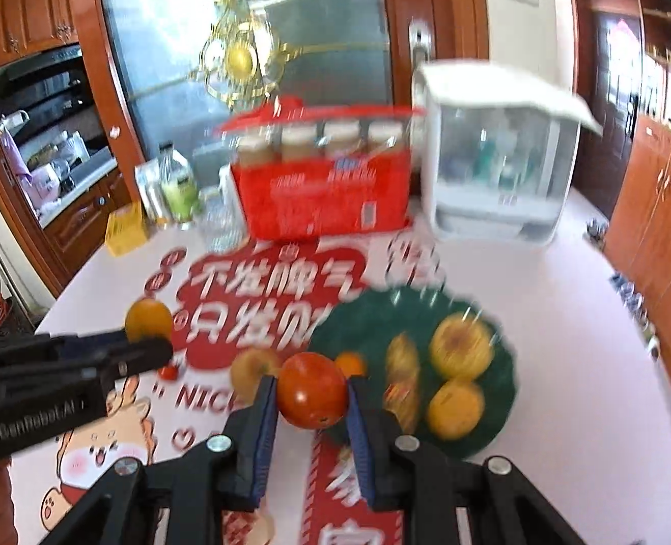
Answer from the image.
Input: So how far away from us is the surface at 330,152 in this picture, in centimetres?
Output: 45.5 centimetres.
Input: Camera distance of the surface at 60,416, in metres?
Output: 0.064 metres.
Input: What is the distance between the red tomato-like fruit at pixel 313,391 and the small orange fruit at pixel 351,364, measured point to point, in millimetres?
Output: 209 millimetres.
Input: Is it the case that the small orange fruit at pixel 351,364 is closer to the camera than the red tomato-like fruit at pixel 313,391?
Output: No.
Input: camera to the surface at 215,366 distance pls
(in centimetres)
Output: 35.9 centimetres.
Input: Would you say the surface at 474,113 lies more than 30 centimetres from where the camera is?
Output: Yes.
